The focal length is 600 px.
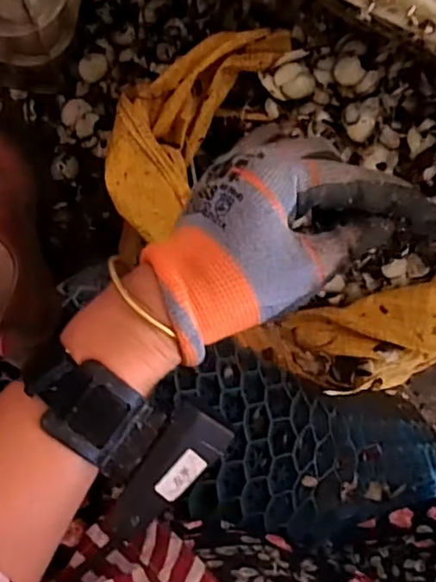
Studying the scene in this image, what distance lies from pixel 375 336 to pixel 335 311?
3.7cm

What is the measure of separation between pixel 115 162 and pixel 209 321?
24.2 centimetres

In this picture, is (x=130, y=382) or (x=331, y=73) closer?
(x=130, y=382)

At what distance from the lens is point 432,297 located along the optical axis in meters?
0.50

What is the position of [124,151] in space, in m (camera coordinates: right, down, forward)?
(-0.072, -0.107, 0.461)

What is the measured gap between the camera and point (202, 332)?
25.8 cm

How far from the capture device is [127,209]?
45.1cm

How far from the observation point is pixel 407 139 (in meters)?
0.47

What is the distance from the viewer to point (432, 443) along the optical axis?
1.652 feet

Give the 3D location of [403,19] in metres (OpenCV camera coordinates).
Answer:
(0.104, -0.153, 0.344)

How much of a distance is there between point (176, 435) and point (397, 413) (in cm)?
28.5

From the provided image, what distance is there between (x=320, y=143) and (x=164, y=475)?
6.85 inches

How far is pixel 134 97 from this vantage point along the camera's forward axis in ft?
1.54

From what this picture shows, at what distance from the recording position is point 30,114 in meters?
0.62

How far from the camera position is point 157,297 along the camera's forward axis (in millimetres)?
256

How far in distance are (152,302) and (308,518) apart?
8.62 inches

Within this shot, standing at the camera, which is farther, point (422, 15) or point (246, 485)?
point (246, 485)

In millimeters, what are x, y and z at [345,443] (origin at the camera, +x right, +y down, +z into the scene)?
(86, 103, 413)

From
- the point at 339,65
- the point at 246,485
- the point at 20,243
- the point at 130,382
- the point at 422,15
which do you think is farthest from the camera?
the point at 20,243

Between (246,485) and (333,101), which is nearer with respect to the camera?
(246,485)

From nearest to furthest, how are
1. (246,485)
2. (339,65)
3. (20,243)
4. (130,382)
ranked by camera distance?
(130,382) → (246,485) → (339,65) → (20,243)

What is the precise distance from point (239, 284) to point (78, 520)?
0.497 feet

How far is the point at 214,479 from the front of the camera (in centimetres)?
39.0
